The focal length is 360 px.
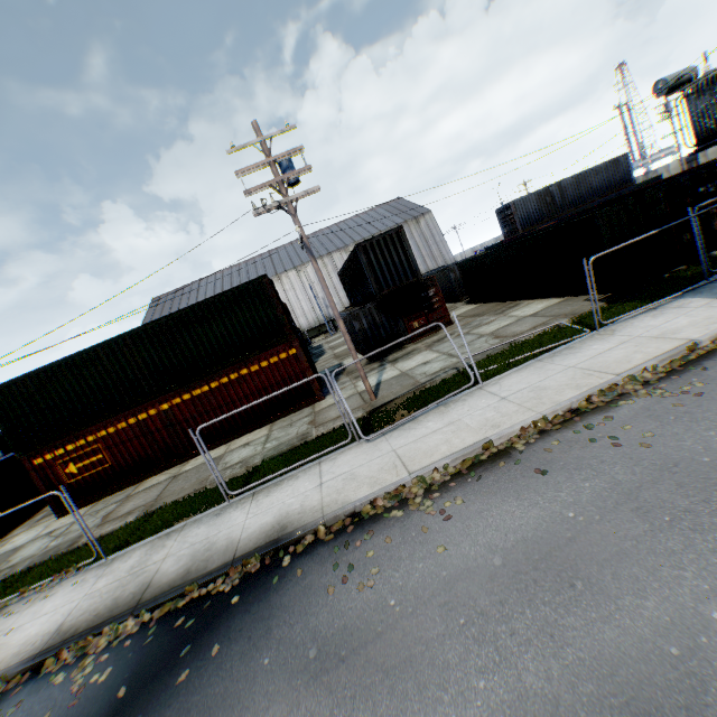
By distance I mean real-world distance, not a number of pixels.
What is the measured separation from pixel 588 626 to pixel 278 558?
16.3 ft

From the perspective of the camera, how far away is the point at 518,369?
1007 cm

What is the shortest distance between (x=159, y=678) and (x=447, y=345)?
1408cm

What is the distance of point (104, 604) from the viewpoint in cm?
718

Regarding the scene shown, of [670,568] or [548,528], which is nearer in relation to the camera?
[670,568]

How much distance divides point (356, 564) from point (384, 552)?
0.48m

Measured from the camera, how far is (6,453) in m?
52.7

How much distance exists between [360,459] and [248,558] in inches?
124

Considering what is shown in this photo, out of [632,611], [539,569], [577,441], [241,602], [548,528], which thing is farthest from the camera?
[577,441]

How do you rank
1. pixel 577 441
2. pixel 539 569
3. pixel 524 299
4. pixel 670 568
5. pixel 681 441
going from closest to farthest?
1. pixel 670 568
2. pixel 539 569
3. pixel 681 441
4. pixel 577 441
5. pixel 524 299

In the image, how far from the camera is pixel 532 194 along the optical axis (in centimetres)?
3206

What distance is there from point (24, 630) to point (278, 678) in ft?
23.2

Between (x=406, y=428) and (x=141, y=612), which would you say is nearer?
(x=141, y=612)

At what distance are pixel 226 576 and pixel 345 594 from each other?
9.22ft

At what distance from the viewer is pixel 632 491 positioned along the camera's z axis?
4812 mm

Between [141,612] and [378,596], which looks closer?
[378,596]

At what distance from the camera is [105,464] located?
15.2 m

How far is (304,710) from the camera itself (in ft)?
12.6

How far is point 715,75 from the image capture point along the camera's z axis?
51.0 feet

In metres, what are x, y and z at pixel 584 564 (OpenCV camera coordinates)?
(2.60, 2.37, 4.12)

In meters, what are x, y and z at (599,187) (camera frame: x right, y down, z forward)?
(22.12, -15.65, 32.84)

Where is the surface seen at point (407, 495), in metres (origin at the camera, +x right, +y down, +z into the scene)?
(0.93, 2.61, 6.83)

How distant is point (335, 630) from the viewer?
183 inches
